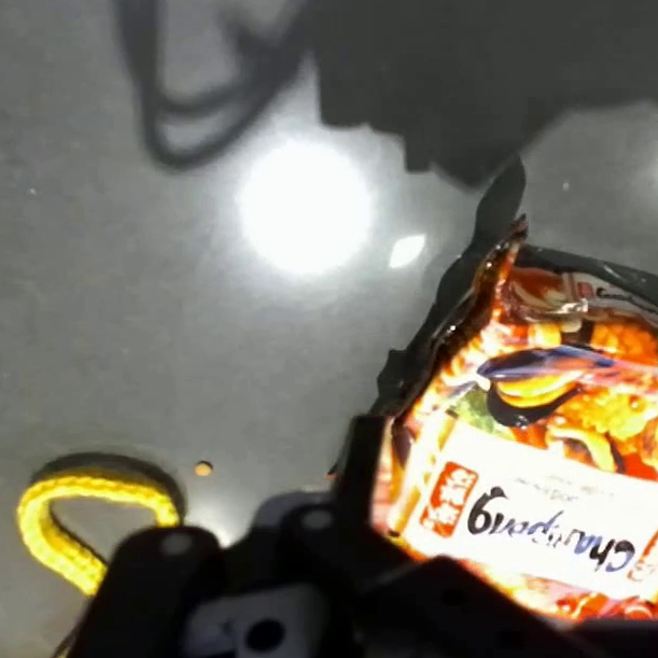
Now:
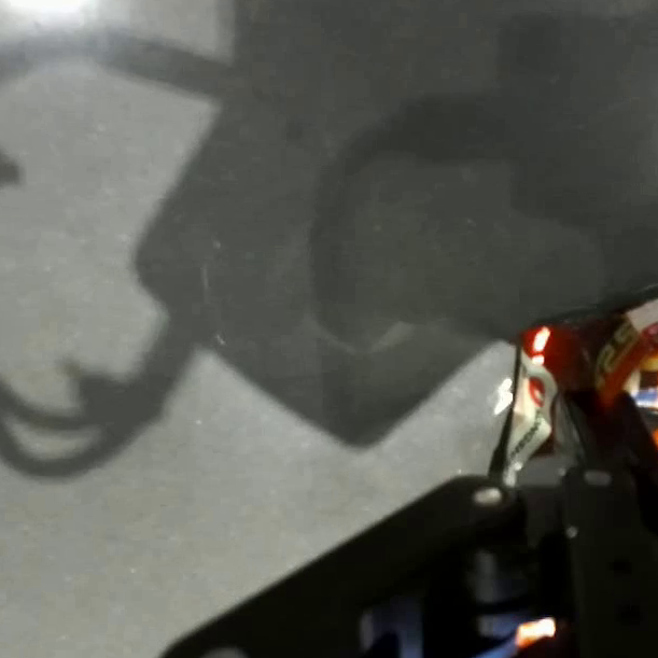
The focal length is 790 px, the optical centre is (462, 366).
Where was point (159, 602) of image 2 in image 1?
[136, 378]
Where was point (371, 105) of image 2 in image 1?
[393, 77]
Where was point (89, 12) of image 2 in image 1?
out of view
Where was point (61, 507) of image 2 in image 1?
[88, 288]
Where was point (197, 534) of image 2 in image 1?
[180, 336]
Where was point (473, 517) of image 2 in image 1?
on the gripper
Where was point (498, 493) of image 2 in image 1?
on the gripper
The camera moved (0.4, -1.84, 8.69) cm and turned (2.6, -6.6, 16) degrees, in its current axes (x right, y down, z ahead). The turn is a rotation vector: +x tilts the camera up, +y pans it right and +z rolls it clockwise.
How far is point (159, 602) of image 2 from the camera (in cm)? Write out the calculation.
In image 1: (136, 378)
Lens distortion: small
With the camera's turn undone = (136, 378) rotated by (-2.6, 6.6, -16) degrees = (256, 486)
Shift in y = 486 - 602 = -116 px
Pixels from centre = 486 - 366 = 120 px
Depth = (focal length · move down - pixels from centre · move ahead) / shift = (790 · (-1.84) - 120 · 8.69) / (-116) = (-1453.6 - 1042.8) / (-116) = -2496.4 / (-116) = 21.5 cm
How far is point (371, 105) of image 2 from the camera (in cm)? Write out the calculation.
In image 1: (393, 77)
Lens distortion: small
With the camera's turn undone = (393, 77) rotated by (-2.6, 6.6, -16) degrees = (413, 136)
Shift in x = 413 - 371 = 42 px
Pixels from centre = 413 - 462 = -49 px
Depth = (focal length · move right - pixels from centre · move ahead) / shift = (790 · 0.4 - (-49) · 8.69) / 42 = (316 - (-425.81)) / 42 = 741.81 / 42 = 17.7 cm
